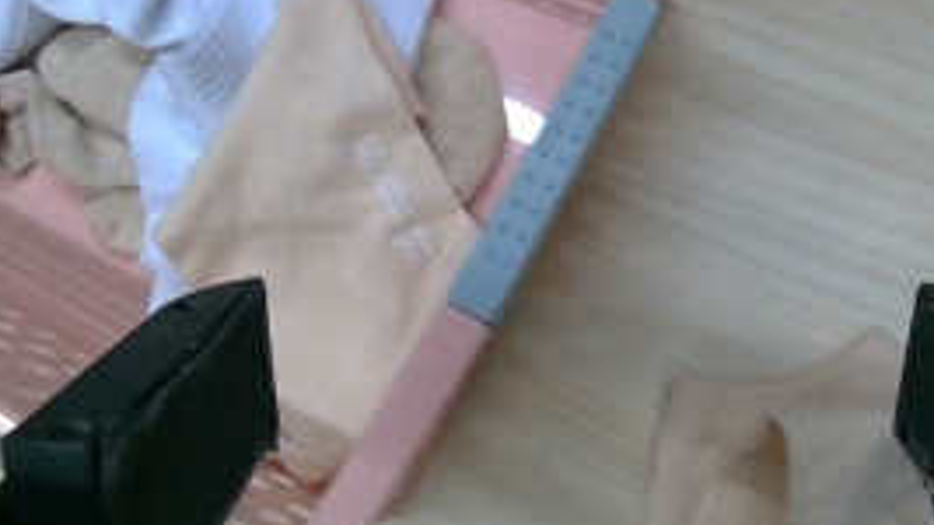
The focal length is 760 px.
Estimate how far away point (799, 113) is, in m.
0.238
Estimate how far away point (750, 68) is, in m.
0.244
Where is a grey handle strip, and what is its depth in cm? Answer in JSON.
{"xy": [487, 278], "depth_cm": 14.9}
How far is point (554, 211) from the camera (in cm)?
15.3
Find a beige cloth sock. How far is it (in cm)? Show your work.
Position in the image: (320, 208)
Endpoints: (214, 282), (431, 155)
Span in the image = sqrt((431 - 214)^2 + (282 - 155)^2) = 251 px
Physical span: about 7.3 cm
Distance = focal length * physical span / span in the image = 760 * 7.3 / 251 = 22.1 cm
